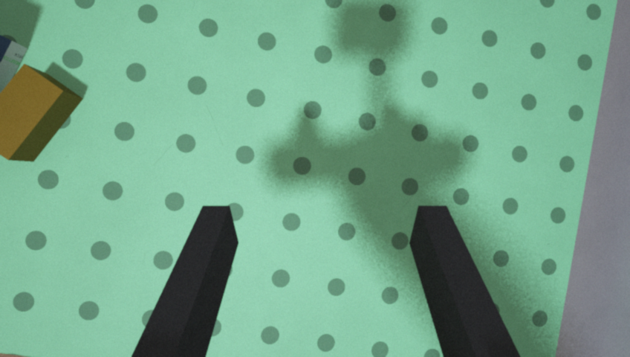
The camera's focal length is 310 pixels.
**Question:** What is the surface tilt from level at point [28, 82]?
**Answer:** 0 deg

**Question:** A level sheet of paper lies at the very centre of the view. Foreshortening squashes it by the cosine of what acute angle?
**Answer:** 6 deg

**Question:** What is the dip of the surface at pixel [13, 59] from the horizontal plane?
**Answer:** 90 deg

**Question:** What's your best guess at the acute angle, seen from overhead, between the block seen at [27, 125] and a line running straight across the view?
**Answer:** 54 deg

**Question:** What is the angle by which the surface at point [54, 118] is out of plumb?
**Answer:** 0 deg

